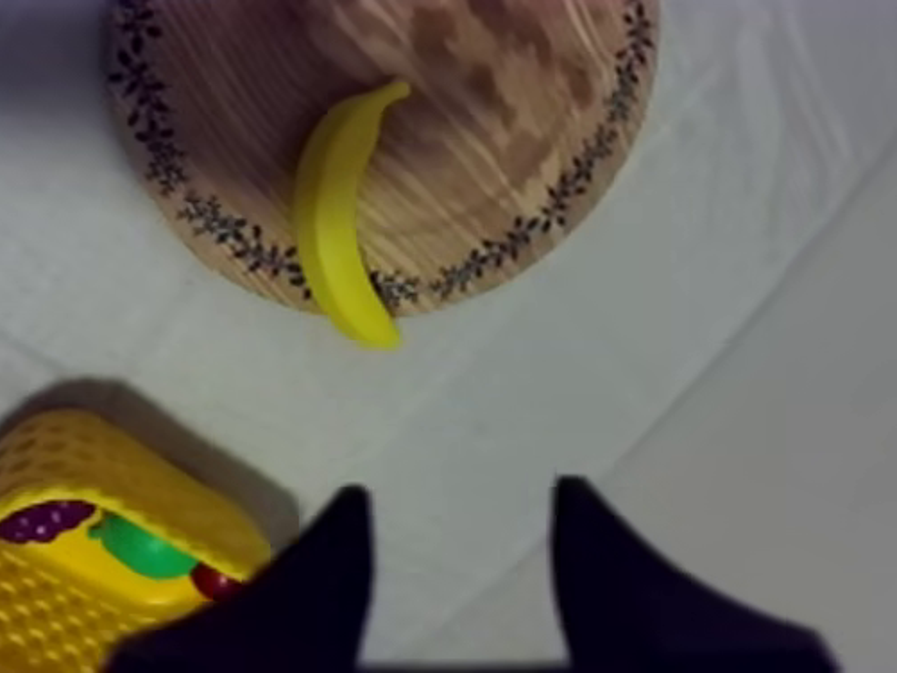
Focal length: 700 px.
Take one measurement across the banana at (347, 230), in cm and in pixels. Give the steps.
Real size ≈ 12.1 cm
Endpoints: (344, 334), (352, 98)
Apparent size = √((352 - 344)² + (334 - 98)²) = 236 px
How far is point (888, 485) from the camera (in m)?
0.443
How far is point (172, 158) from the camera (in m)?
0.302
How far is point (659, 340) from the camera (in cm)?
51.7
